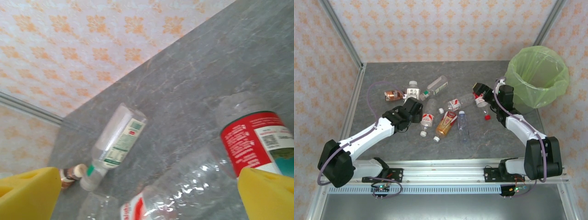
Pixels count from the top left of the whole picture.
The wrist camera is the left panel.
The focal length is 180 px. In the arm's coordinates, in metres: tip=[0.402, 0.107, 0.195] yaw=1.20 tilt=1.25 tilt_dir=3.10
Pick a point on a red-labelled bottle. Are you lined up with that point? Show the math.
Red-labelled bottle: pixel (254, 137)
Spot straight below the gripper: (262, 212)
Offset right in the image ≈ 0.032 m (measured parallel to the ground, though from here the point appears left of the landing spot)
Offset up in the image ≈ 0.055 m
Image right, in the arm's axes = (cos(yaw), sin(yaw)) = (cos(1.20), sin(1.20)) = (0.362, 0.932)
Image up, in the arm's axes = (-sin(yaw), cos(yaw)) = (-0.932, 0.362)
Move = offset right × image right + offset up × image up = 0.032 × (0.362, 0.932) + 0.055 × (-0.932, 0.362) = (-0.040, 0.050) m
Goal = tip + move = (0.402, 0.107) + (-0.040, 0.050) = (0.362, 0.157) m
Length of the move = √((-0.040)² + 0.050²) = 0.064 m
Lined up (within 0.02 m)? 0.064 ≥ 0.02, so no
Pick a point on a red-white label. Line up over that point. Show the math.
Red-white label: pixel (137, 208)
Spot straight below the gripper: (262, 212)
Offset right in the image ≈ -0.127 m
Offset up in the image ≈ 0.011 m
Image right, in the arm's axes = (cos(yaw), sin(yaw)) = (cos(1.20), sin(1.20)) = (0.362, 0.932)
Image up, in the arm's axes = (-sin(yaw), cos(yaw)) = (-0.932, 0.362)
Move = offset right × image right + offset up × image up = -0.127 × (0.362, 0.932) + 0.011 × (-0.932, 0.362) = (-0.056, -0.114) m
Goal = tip + move = (0.402, 0.107) + (-0.056, -0.114) = (0.346, -0.007) m
Length of the move = √((-0.056)² + (-0.114)²) = 0.127 m
Lined up before the move (within 0.02 m)? 0.127 ≥ 0.02, so no
